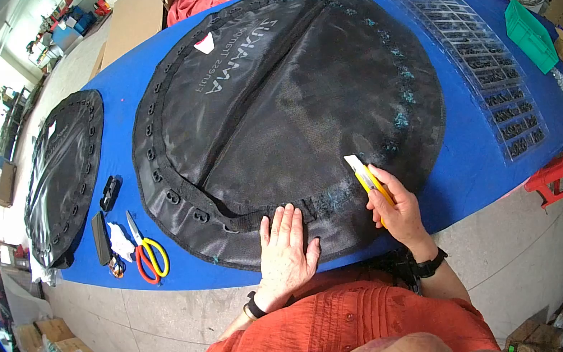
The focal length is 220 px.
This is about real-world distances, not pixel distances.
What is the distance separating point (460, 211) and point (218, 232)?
53.0 cm

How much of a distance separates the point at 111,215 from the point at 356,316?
0.664 meters

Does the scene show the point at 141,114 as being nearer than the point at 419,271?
No

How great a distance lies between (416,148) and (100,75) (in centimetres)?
131.5

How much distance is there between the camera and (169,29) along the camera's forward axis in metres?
0.709

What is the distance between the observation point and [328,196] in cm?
42.5

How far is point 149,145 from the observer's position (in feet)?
1.766

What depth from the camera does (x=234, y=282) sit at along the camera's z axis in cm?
42.2

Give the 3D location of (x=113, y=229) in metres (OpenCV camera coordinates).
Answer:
(-0.483, 0.159, 0.485)

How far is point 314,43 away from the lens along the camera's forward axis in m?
0.528

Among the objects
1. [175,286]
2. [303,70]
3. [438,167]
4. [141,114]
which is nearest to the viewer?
[438,167]

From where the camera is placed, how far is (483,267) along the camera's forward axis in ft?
2.697

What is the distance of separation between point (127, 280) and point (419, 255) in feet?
2.282

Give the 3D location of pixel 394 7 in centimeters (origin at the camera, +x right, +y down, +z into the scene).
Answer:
(39.2, -58.6, 52.9)

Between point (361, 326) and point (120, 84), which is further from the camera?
point (120, 84)

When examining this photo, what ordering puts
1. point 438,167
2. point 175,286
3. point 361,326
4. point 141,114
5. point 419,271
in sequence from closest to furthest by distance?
point 361,326 < point 419,271 < point 438,167 < point 175,286 < point 141,114

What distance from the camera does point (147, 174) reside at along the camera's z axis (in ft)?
1.669

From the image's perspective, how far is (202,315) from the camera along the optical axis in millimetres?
1087

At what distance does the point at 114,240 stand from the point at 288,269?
50.5cm

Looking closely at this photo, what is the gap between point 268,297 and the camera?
362mm

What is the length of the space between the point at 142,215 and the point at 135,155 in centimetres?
18.3

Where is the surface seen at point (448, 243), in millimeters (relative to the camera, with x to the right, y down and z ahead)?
(928, 393, 932)
